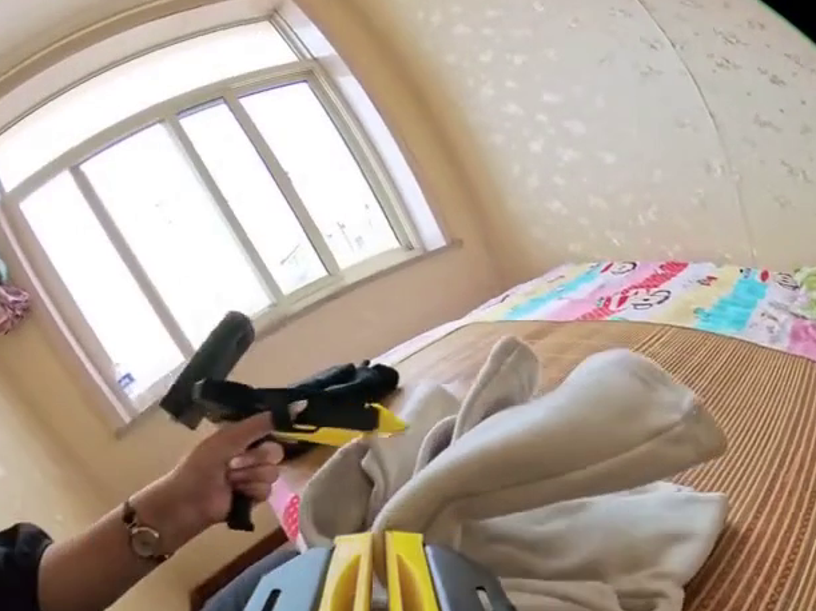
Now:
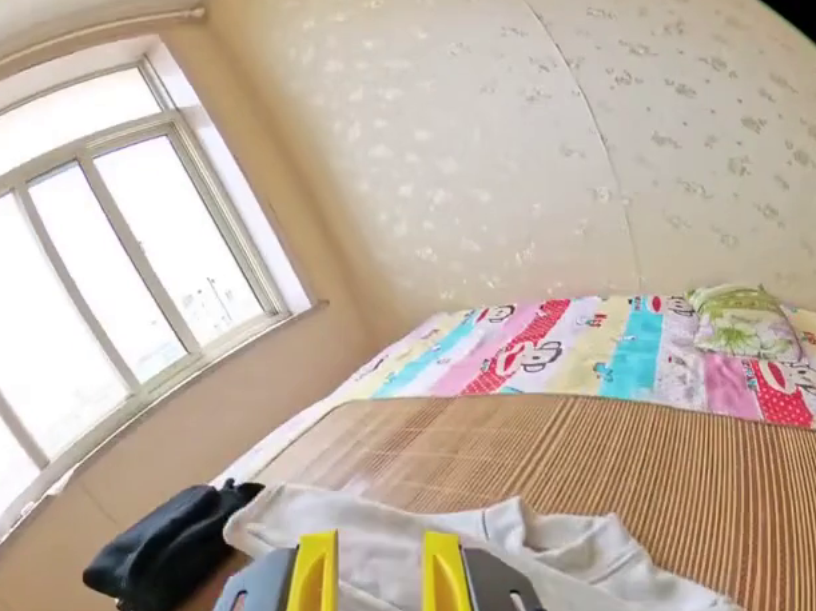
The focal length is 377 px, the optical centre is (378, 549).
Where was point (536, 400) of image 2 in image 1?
[636, 326]
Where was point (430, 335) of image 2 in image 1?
[556, 279]
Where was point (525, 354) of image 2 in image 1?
[637, 297]
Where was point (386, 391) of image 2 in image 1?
[510, 316]
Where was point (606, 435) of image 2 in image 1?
[691, 352]
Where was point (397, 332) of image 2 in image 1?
[526, 275]
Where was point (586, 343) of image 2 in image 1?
[693, 294]
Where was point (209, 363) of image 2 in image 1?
[346, 284]
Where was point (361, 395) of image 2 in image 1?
[486, 318]
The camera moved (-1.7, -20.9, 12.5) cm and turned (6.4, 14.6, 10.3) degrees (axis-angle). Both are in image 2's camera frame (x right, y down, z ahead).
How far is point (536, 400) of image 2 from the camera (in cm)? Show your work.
Match in image 1: (636, 326)
Lens distortion: too large to triangulate
Estimated depth ≈ 74.6 cm
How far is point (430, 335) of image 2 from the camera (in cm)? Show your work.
Match in image 1: (556, 279)
Lens distortion: too large to triangulate
Estimated depth ≈ 143.5 cm
